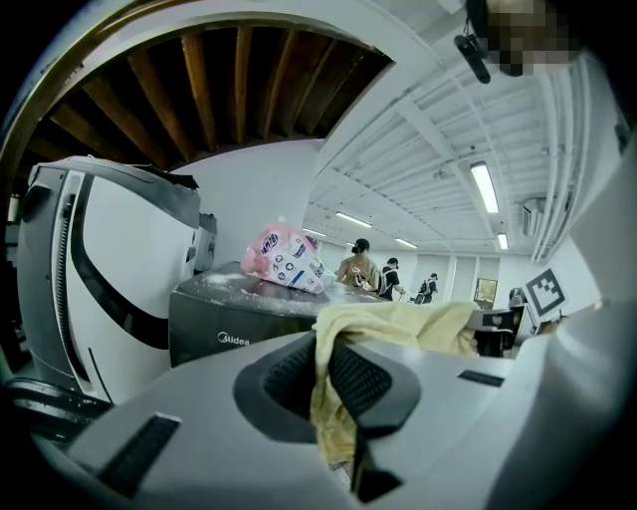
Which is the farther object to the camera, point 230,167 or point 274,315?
point 230,167

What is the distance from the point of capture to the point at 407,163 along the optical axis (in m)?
1.76

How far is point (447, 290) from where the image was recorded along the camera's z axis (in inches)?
157.99

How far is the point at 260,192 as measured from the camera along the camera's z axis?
4.786ft

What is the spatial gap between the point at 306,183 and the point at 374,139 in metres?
1.06

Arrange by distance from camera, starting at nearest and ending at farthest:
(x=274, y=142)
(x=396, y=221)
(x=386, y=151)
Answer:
(x=274, y=142)
(x=386, y=151)
(x=396, y=221)

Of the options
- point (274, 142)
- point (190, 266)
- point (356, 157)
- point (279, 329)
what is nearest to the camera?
point (279, 329)

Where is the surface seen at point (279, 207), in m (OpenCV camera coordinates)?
(-0.431, -0.564, 1.587)

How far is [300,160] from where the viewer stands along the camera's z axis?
159.3 cm

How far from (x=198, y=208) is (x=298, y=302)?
579 millimetres

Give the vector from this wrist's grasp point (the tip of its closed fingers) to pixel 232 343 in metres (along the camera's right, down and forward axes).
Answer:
(-0.130, 0.067, 0.071)

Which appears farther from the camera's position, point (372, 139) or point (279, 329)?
point (372, 139)

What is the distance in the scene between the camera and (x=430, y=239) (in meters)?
4.15

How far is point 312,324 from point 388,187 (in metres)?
3.00

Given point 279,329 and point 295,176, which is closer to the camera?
point 279,329

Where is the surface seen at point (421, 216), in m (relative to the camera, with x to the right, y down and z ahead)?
(2.486, -1.010, 3.133)

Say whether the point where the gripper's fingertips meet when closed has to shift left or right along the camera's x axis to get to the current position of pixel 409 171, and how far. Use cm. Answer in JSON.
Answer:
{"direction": "right", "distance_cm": 138.8}

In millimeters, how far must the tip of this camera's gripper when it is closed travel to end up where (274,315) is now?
122

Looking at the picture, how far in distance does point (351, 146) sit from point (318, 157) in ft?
1.53

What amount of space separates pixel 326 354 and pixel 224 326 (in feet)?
0.54

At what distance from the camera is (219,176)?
1.24m

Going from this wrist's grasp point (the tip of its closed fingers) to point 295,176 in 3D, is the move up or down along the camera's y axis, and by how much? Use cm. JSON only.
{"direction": "up", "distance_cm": 100.3}

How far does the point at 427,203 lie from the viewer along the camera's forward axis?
2531 mm

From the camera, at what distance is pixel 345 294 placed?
19.17 inches

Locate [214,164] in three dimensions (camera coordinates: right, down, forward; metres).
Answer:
(-1.046, -0.948, 1.196)

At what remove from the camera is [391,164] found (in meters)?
1.90

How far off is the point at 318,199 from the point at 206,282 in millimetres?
3876
